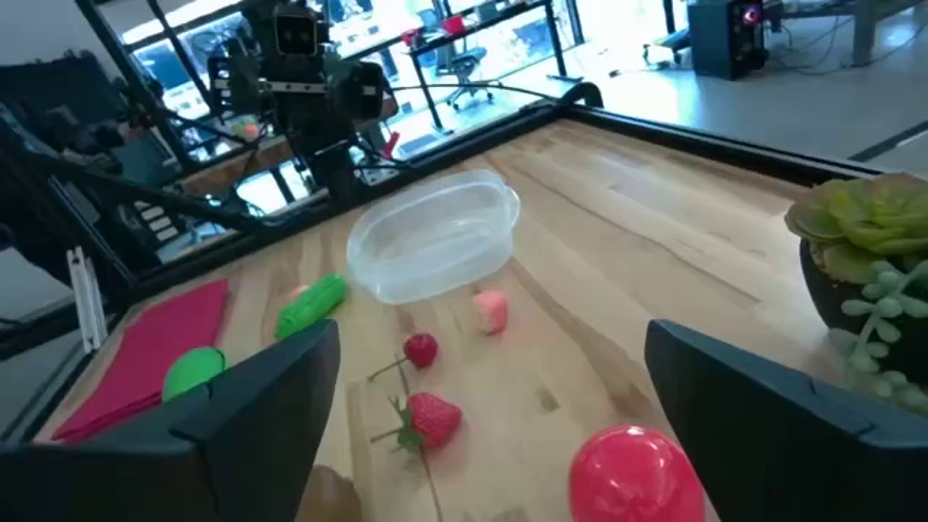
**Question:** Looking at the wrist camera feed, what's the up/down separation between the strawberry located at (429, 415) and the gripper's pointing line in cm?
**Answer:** 12.5 down

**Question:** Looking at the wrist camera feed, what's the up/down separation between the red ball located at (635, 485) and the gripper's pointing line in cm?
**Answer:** 8.9 down

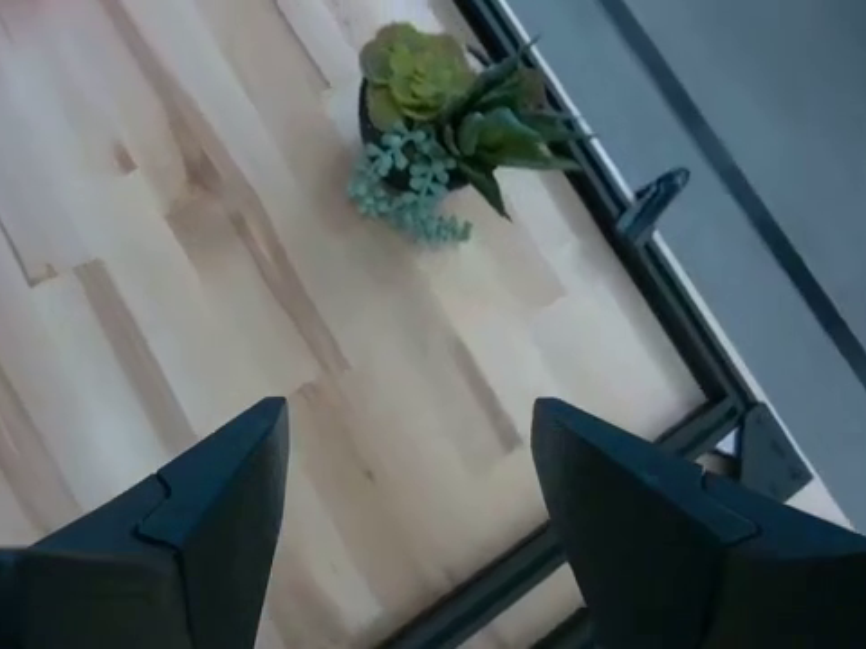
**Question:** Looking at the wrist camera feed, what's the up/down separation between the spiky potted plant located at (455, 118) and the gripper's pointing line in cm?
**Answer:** 4.9 up

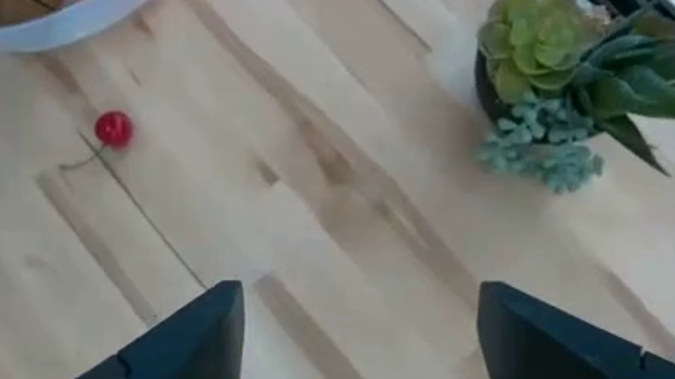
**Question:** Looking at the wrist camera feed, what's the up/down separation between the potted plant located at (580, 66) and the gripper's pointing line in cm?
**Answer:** 2.1 up

